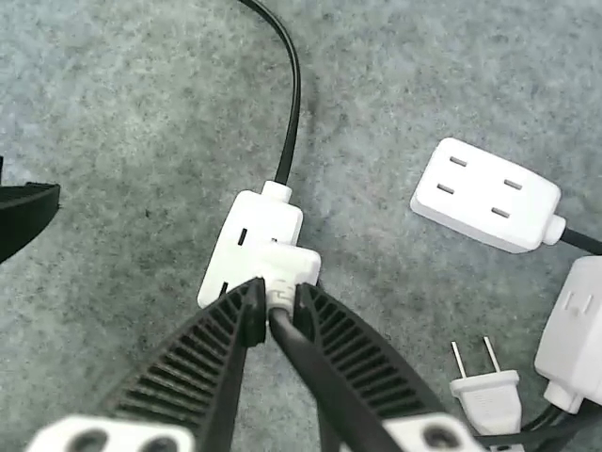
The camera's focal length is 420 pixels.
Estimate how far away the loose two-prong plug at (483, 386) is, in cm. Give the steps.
True size ≈ 2.3 cm
Endpoints: (451, 390), (516, 383)
Apparent size = √((516 − 451)² + (390 − 383)²) = 65 px
Distance = focal length × true size ÷ apparent size = 420 × 2.3 ÷ 65 = 14.9 cm
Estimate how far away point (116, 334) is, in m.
0.182
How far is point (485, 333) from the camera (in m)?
0.170
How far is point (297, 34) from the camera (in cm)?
20.1
